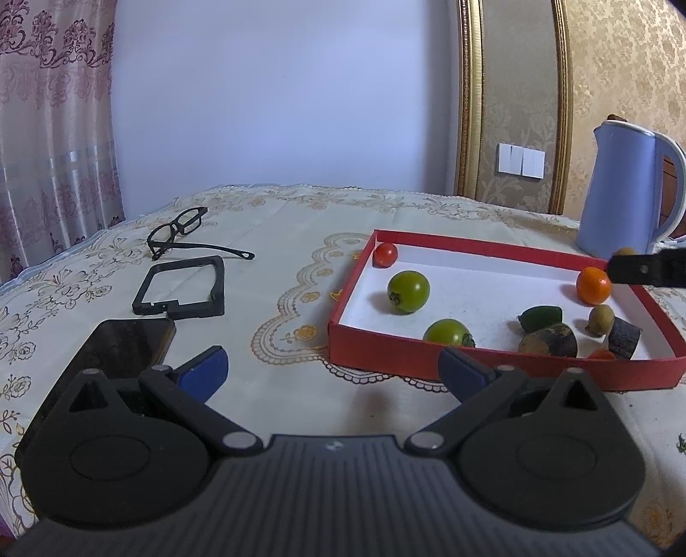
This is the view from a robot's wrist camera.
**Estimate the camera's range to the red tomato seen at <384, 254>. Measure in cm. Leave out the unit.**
33.3

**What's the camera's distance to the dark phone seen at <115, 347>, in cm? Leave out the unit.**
19.7

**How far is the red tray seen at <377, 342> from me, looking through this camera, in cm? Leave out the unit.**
18.8

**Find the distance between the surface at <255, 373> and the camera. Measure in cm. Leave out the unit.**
19.8

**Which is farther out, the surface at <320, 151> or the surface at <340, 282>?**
surface at <320, 151>

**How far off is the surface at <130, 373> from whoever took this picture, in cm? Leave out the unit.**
17.5

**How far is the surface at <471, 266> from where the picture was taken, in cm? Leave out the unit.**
33.1

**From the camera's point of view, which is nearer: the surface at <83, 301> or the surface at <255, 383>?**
surface at <255, 383>

